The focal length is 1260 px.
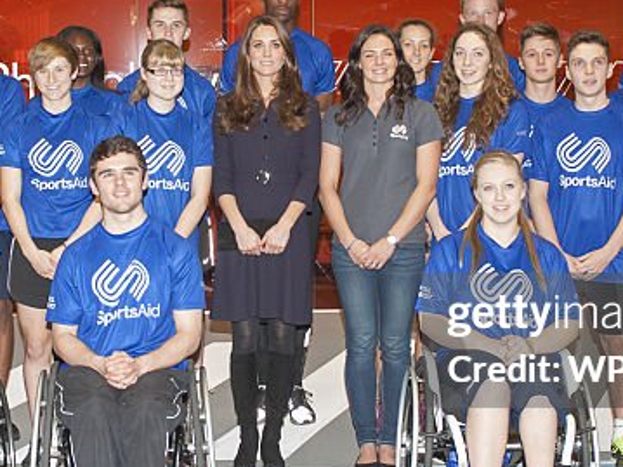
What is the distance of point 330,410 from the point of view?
547 centimetres

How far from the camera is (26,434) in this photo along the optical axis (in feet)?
16.4

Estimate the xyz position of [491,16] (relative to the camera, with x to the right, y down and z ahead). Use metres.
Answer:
(0.72, -0.87, 5.05)

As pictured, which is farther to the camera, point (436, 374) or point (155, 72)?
point (155, 72)

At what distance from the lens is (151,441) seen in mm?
3361

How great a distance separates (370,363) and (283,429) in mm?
863

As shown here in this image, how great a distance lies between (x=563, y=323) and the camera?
12.1 feet

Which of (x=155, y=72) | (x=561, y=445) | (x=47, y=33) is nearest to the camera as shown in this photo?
(x=561, y=445)

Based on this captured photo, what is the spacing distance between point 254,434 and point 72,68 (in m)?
1.48

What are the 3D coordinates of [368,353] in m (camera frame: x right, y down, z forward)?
(0.20, 0.41, 4.43)

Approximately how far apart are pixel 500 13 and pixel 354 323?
155 cm

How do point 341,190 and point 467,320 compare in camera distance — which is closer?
point 467,320

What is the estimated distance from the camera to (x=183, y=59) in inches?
179

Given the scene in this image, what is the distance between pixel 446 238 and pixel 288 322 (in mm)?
747

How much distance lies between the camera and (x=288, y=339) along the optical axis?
4373 mm

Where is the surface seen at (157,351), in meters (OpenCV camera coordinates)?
(-0.43, 0.33, 3.53)

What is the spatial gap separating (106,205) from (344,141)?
3.79ft

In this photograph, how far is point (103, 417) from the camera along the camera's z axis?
3.34 m

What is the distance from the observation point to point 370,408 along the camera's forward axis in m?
4.47

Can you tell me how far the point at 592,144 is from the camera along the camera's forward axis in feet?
14.8

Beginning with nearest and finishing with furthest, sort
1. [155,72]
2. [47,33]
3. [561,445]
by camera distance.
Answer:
[561,445]
[155,72]
[47,33]

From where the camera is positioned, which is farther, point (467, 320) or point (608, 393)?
point (608, 393)

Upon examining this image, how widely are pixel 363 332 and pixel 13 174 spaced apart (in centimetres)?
136
